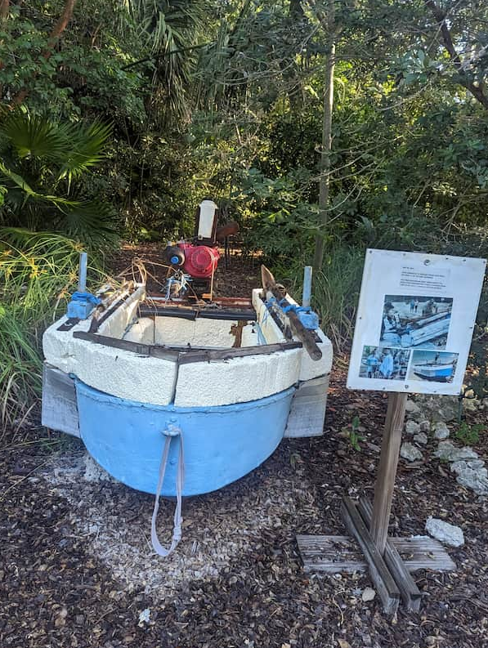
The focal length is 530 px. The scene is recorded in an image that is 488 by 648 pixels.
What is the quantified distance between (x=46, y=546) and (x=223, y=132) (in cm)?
296

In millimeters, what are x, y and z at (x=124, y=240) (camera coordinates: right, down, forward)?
(-2065, -1446, 9181)

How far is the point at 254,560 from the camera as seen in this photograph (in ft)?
8.21

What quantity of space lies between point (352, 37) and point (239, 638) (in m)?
3.23

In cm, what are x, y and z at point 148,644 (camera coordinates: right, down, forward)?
(-36, 121, 205)

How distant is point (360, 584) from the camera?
237 centimetres

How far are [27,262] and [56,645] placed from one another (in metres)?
3.06

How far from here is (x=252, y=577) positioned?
2.40 meters

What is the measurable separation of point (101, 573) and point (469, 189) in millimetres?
2756

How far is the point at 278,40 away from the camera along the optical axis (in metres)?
3.15

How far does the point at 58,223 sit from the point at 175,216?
4.50 meters

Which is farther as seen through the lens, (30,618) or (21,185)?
(21,185)

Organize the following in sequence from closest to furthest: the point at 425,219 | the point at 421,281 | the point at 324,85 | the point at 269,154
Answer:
1. the point at 421,281
2. the point at 425,219
3. the point at 324,85
4. the point at 269,154

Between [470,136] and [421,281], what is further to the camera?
[470,136]

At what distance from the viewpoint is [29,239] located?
473 cm

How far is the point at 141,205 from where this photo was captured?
9618 millimetres

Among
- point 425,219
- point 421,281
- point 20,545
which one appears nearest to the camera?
point 421,281

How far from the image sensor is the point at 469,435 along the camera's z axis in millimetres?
3555

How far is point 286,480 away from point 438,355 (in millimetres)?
1335

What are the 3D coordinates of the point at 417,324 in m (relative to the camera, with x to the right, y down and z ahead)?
(0.70, 0.00, 2.17)

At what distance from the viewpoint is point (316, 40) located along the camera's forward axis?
3403 millimetres

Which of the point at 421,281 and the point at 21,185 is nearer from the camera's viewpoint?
the point at 421,281

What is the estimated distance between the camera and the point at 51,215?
5490mm
